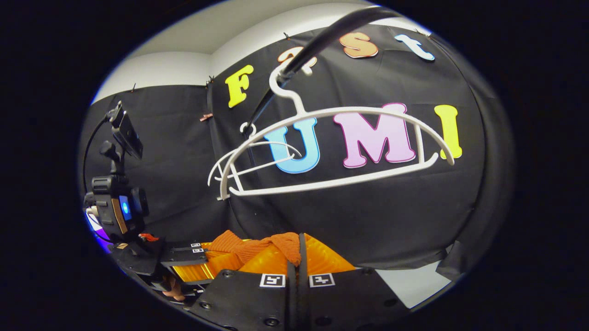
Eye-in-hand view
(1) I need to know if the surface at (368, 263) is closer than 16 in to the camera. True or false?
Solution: false
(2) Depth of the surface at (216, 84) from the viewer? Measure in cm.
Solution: Around 89.6 cm.
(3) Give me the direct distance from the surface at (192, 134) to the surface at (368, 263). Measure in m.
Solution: I get 1.763 m.
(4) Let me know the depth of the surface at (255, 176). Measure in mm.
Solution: Depth: 923 mm.
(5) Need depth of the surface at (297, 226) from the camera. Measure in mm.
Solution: Looks like 902 mm.
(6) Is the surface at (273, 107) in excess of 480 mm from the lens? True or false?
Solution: true
